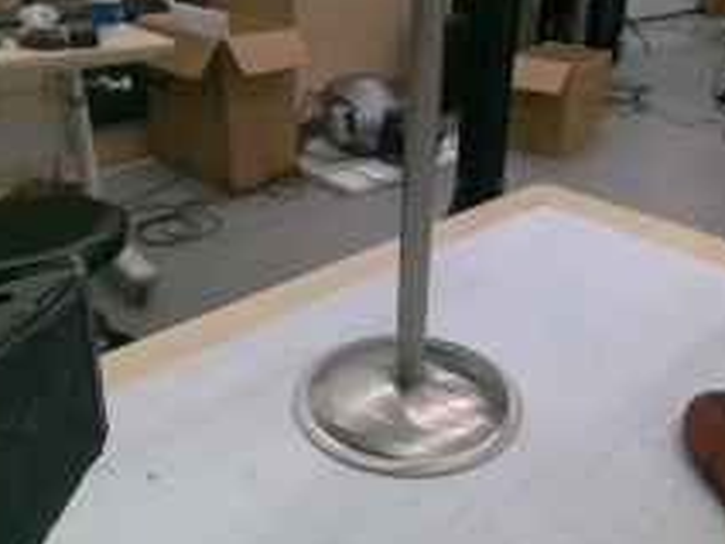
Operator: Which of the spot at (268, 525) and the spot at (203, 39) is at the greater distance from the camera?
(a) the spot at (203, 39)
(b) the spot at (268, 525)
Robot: (a) the spot at (203, 39)
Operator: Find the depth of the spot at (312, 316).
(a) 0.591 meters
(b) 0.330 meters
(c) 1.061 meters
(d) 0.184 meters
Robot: (a) 0.591 meters
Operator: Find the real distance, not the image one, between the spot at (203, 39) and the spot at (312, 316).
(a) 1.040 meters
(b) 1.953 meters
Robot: (b) 1.953 meters
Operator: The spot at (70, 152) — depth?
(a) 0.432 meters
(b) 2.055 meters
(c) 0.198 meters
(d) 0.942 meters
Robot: (b) 2.055 meters
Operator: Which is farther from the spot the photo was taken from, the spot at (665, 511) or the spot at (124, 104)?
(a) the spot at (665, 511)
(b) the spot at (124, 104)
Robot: (b) the spot at (124, 104)
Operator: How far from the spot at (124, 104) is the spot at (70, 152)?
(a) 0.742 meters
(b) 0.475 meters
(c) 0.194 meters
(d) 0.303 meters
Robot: (a) 0.742 meters
